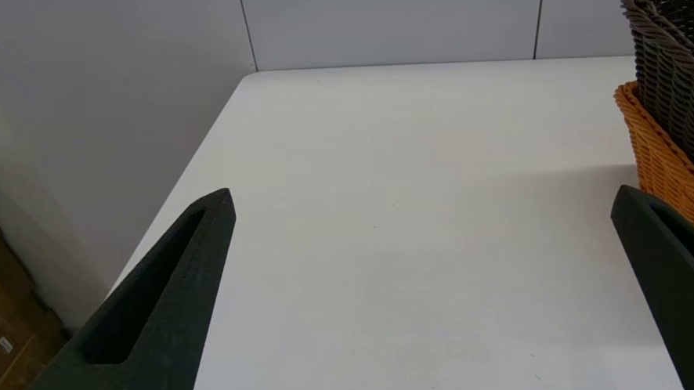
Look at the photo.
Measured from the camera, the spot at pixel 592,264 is 38.6 cm away.
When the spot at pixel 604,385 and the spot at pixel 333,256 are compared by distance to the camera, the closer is the spot at pixel 604,385.
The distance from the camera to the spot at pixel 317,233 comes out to 44.6 cm.
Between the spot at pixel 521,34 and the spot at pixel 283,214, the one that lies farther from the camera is the spot at pixel 521,34.
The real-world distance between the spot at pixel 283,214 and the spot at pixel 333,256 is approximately 7.6 cm.
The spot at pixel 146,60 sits 73.7 cm from the camera.
